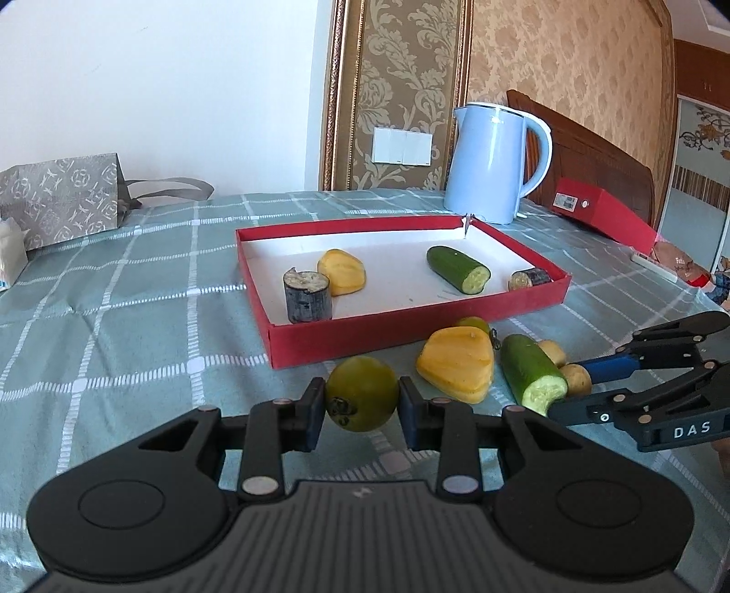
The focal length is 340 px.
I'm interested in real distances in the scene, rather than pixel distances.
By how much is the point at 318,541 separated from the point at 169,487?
0.032 metres

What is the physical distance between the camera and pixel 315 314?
24.9cm

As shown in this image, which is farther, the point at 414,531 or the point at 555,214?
the point at 555,214

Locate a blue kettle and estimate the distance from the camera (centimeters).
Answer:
[495,162], 56.7 centimeters

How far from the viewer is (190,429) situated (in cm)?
8.5

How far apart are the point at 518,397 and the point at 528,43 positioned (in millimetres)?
1272

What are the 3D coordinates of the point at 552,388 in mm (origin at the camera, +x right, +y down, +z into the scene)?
(117, 51, 180)

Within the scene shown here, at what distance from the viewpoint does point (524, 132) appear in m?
0.554

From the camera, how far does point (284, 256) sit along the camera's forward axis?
1.179 feet

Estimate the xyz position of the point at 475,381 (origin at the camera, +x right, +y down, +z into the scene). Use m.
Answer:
(0.066, 0.044, 0.187)

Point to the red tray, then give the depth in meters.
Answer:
(410,326), 0.238 meters

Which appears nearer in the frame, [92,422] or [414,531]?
[414,531]

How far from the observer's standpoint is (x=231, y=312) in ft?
0.865

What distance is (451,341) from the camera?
20.3 cm

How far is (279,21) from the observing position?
579 mm

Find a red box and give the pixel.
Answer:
(602, 217)

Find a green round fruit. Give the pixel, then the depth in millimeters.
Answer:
(361, 392), 130 millimeters

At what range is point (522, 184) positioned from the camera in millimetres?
609

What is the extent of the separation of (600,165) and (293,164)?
1.360 m

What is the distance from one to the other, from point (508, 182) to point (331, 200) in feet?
1.121

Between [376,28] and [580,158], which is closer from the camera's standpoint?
[376,28]
